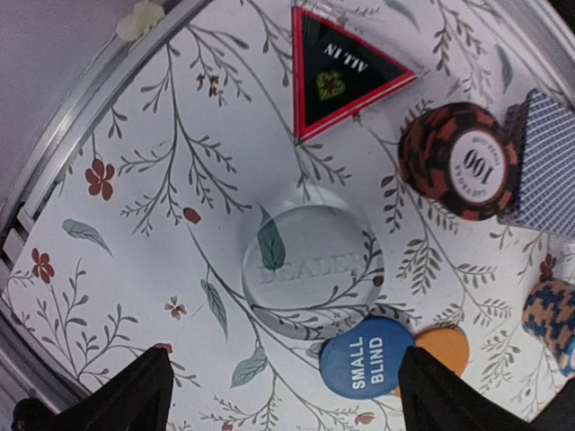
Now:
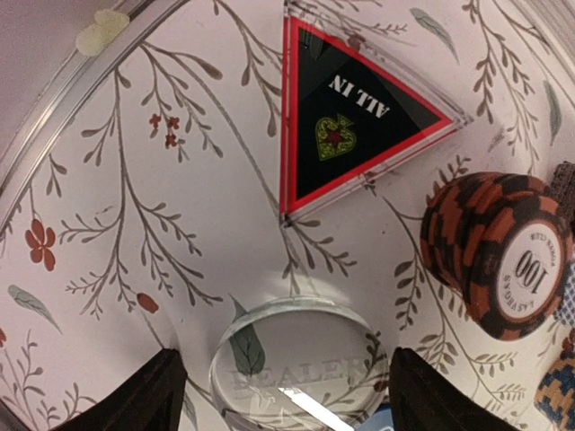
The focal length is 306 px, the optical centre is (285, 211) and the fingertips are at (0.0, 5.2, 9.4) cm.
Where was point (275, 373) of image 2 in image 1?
[294, 267]
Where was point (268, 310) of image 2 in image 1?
[287, 211]
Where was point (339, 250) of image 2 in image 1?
[337, 165]
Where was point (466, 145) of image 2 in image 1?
[429, 91]
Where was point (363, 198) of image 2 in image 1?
[353, 129]
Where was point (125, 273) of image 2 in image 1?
[174, 192]
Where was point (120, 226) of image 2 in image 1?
[172, 156]
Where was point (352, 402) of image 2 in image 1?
[356, 296]
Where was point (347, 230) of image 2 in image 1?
[342, 151]
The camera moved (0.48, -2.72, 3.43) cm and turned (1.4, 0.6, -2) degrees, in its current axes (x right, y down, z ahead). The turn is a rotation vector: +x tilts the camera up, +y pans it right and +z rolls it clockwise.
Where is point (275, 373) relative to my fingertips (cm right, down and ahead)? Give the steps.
Same point in image 1: (294, 267)
Lens distortion: too large to triangulate
Depth ≈ 9.6 cm
Right of the camera ≈ -0.3 cm
Down from the camera ≈ 5.6 cm
From the fingertips = (right, down, depth) − fingertips = (-0.3, 5.6, 9.6) − (0.0, 5.2, 9.4) = (-0.3, 0.4, 0.2) cm
Between the fingers? yes
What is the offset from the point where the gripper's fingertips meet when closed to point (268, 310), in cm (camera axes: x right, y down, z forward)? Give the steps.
Same point in image 1: (287, 211)
Lens distortion: small
Without the rotation = (287, 211) rotated by (-1.4, -0.6, 2) degrees = (284, 218)
Shift in y = 218 − 310 = -92 px
Pixels from centre = 218 − 211 = 7 px
Depth = (focal length × move down − pixels from centre × move ahead) / shift = (306 × (-2.72) − 7 × 3.43) / (-92) = (-832.32 − 24.01) / (-92) = -856.33 / (-92) = 9.3 cm
Right of the camera = (x − centre x) × depth / focal length = (268 − 285) × 9.3 / 306 = -0.5 cm
Down from the camera = (y − centre y) × depth / focal length = (310 − 211) × 9.3 / 306 = 3.0 cm
From the fingertips = (right, down, depth) − fingertips = (-0.5, 3.0, 9.3) − (0.0, 5.2, 9.4) = (-0.5, -2.2, -0.1) cm
Between the fingers? no
